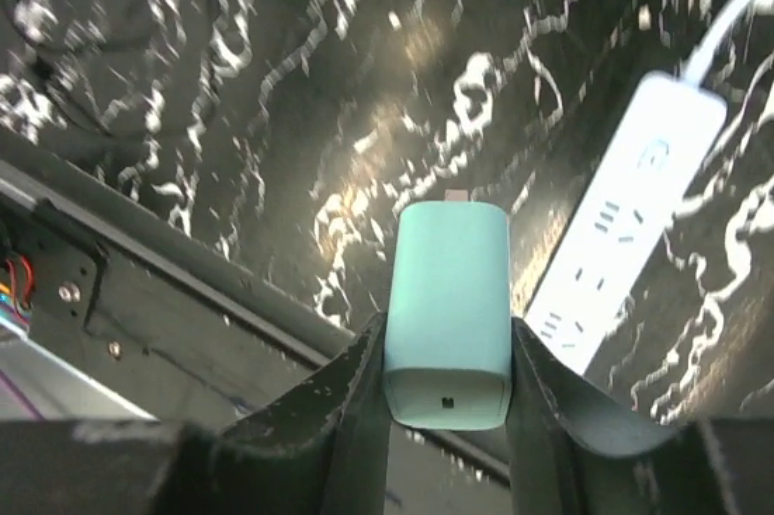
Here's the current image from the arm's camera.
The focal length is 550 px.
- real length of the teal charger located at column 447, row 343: 5.5 cm
